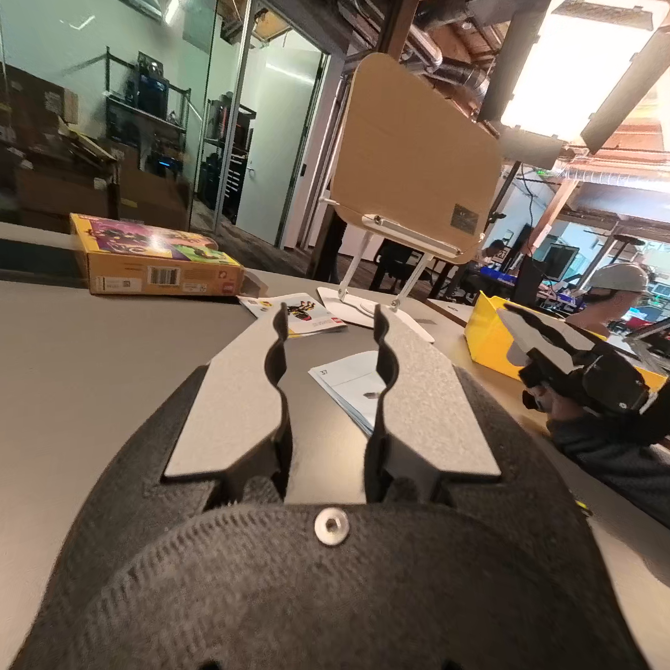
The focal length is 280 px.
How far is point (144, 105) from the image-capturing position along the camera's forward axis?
3.832 m

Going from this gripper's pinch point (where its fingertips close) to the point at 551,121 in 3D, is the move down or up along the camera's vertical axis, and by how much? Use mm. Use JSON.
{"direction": "up", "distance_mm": 563}

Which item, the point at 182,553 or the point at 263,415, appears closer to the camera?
the point at 182,553

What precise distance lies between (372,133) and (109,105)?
5.313 m

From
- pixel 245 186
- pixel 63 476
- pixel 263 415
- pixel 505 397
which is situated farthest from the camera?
pixel 245 186

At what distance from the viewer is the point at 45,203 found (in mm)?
1930

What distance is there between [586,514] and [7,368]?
1.517ft

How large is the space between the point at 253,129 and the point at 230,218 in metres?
1.408

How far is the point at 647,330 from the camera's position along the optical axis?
87.4 cm

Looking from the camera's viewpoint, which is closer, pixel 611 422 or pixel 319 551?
pixel 319 551

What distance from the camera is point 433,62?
2945mm

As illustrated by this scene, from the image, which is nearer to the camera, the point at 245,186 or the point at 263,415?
the point at 263,415

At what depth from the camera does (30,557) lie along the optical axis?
0.112 metres

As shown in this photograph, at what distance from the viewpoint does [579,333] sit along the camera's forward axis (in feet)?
1.081

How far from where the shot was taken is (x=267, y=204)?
4249mm

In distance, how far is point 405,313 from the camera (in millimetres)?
685

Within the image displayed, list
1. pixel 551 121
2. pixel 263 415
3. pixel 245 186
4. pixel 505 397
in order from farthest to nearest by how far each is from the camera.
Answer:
1. pixel 245 186
2. pixel 551 121
3. pixel 505 397
4. pixel 263 415

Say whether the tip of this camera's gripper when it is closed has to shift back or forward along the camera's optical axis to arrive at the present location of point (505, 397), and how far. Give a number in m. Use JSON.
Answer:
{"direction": "forward", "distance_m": 0.277}

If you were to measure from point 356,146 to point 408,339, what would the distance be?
1.365ft

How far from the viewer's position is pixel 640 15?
535 millimetres

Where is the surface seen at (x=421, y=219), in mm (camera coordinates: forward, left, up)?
(495, -152, 204)

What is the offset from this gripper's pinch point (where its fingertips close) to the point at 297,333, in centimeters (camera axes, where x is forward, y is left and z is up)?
(21.7, 4.9, -1.4)

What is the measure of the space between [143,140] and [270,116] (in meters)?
1.795

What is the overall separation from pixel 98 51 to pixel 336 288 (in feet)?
17.413

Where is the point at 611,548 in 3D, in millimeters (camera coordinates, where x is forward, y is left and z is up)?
(228, -224, -173)

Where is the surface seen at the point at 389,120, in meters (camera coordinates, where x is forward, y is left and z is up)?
(0.428, -0.083, 0.326)

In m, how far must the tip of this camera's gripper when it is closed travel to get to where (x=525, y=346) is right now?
0.279
